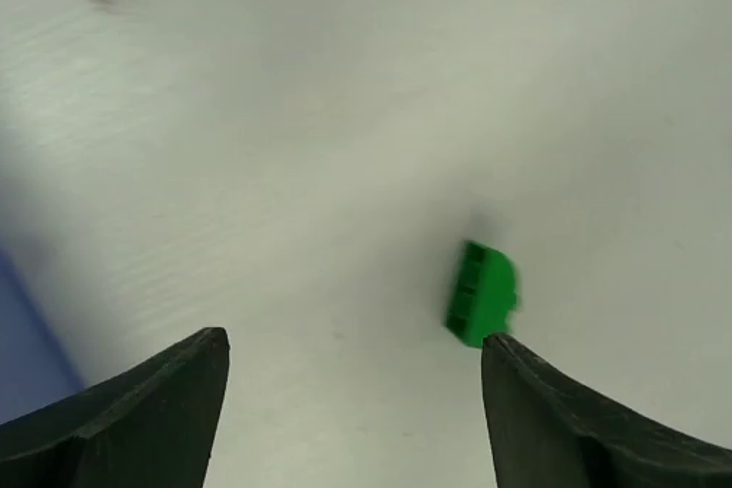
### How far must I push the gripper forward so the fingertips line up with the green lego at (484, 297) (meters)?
Approx. 0.077 m.

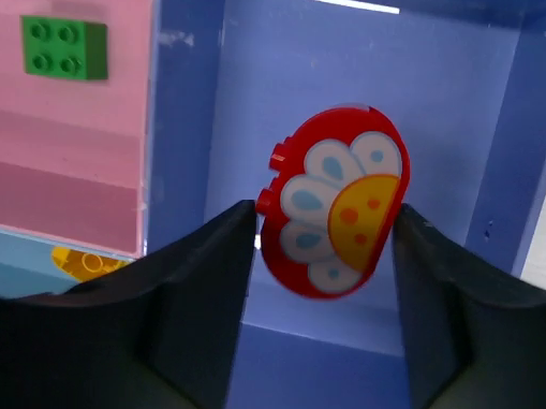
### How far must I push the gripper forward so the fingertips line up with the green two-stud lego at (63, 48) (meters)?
Approx. 0.107 m.

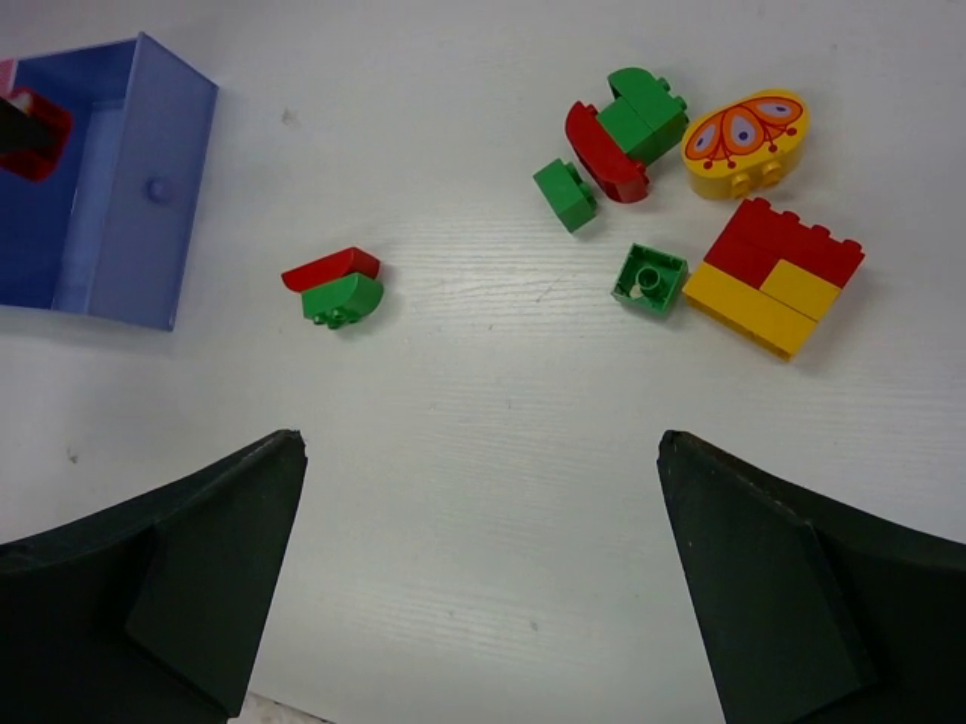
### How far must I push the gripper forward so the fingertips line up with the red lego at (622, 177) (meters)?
Approx. 0.213 m.

